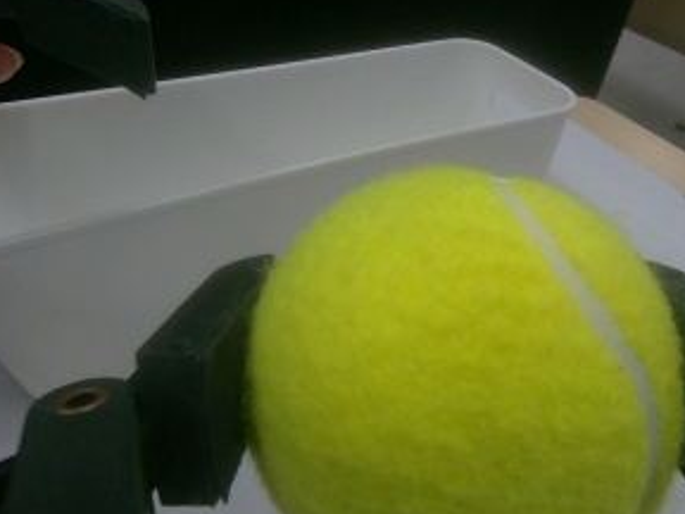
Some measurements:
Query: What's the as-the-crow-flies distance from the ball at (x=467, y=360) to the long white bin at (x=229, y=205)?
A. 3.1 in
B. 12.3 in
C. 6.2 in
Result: C.
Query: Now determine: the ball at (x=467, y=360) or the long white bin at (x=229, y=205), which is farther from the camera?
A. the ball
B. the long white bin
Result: B.
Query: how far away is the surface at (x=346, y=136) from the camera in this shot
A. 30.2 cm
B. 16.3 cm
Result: A.
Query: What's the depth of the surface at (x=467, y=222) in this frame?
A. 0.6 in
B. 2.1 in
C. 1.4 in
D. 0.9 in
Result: B.
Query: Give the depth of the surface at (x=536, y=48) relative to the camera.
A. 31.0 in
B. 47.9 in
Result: B.
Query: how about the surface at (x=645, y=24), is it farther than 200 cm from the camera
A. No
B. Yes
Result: A.
